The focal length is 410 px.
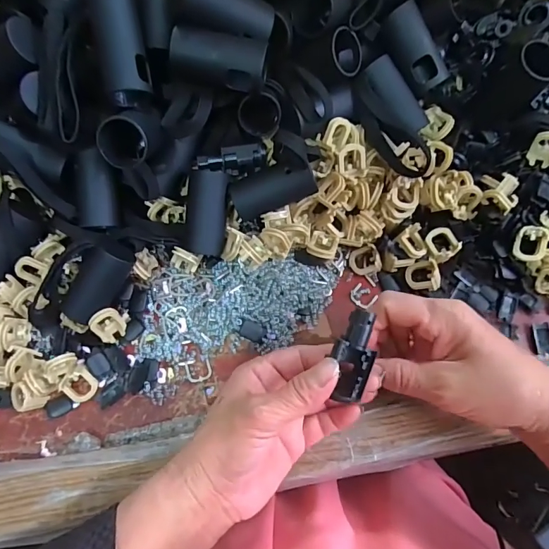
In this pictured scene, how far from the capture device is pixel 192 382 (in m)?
0.302

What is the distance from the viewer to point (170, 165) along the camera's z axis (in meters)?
0.315

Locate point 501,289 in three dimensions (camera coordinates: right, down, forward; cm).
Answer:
(17.9, 1.2, 32.8)

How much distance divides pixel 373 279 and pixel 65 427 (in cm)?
26.1

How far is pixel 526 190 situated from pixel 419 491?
254mm

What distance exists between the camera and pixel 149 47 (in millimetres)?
278

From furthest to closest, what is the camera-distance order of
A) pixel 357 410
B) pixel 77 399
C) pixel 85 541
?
pixel 77 399
pixel 357 410
pixel 85 541

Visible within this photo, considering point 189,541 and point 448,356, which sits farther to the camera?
point 448,356

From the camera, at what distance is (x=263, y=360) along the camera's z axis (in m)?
0.251

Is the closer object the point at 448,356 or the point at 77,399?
the point at 448,356

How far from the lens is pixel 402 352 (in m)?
0.277

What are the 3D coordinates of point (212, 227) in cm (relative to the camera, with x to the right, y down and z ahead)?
(-4.7, -3.5, 30.6)

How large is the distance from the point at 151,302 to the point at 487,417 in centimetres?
24.1

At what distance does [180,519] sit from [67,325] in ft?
0.569

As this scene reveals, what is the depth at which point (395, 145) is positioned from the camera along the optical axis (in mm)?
322

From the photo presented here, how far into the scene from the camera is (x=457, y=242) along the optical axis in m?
0.320

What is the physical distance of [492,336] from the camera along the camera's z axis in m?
0.229

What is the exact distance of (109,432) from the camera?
0.289m

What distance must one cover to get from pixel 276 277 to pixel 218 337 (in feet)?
0.213

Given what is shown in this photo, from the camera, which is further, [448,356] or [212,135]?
[212,135]

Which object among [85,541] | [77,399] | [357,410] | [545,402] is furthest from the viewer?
[77,399]

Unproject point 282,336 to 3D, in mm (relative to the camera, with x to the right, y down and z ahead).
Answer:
(6, 48, 313)

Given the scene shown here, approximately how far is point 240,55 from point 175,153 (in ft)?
0.284
